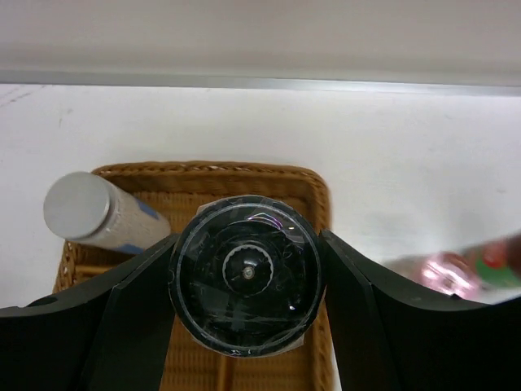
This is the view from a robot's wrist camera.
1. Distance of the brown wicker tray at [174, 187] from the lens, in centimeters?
40.4 cm
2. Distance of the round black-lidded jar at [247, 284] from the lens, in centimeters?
11.7 cm
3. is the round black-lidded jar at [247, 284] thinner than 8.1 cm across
yes
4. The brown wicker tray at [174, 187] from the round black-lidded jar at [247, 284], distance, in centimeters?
30.8 cm
